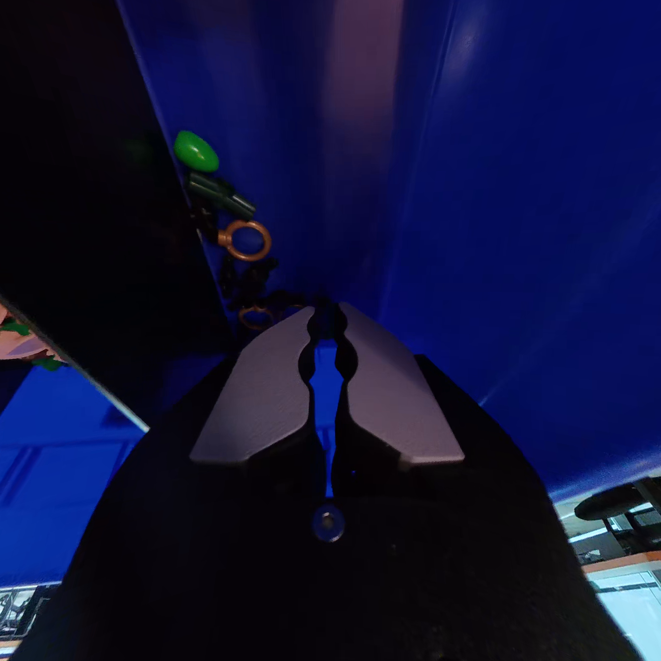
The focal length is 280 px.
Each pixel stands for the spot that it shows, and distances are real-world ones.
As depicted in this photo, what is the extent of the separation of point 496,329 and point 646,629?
19.194ft

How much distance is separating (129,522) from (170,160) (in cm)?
10.0

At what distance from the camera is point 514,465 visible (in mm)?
62

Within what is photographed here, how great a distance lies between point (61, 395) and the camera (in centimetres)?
14.9

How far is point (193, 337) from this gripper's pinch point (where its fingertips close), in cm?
6.5

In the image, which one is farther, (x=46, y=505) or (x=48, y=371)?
(x=48, y=371)

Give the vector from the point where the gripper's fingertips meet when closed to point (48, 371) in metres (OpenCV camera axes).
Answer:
(-0.159, 0.034, 0.015)

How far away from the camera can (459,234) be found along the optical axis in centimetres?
7.9

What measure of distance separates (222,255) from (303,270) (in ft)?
0.12

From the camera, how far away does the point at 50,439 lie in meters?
0.14

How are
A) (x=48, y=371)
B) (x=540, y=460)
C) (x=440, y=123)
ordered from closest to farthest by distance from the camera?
(x=540, y=460), (x=440, y=123), (x=48, y=371)

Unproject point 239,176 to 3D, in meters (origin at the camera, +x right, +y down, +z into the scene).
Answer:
(-0.032, -0.055, 0.098)

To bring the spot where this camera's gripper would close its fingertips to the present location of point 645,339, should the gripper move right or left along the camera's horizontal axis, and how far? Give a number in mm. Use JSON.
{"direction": "right", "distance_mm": 47}

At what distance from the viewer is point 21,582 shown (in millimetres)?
105

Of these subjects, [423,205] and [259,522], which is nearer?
[259,522]

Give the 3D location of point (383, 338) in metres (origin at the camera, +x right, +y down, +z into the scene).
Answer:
(0.019, 0.003, 0.102)

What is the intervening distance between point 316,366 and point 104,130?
5.12 inches

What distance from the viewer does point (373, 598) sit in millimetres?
41

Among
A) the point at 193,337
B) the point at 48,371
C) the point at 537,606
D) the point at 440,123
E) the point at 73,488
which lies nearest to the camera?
the point at 537,606

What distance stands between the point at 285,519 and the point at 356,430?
0.086 ft

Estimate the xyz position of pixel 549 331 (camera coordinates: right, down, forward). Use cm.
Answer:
(4.3, 0.0, 5.5)

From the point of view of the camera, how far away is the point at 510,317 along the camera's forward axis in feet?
0.21

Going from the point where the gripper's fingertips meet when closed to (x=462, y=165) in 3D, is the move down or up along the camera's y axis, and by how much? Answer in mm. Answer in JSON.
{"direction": "up", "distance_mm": 35}

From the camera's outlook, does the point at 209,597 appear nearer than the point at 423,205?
Yes

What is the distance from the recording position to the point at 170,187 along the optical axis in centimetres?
9.0

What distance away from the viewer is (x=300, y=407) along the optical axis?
76mm

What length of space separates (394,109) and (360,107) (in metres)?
0.01
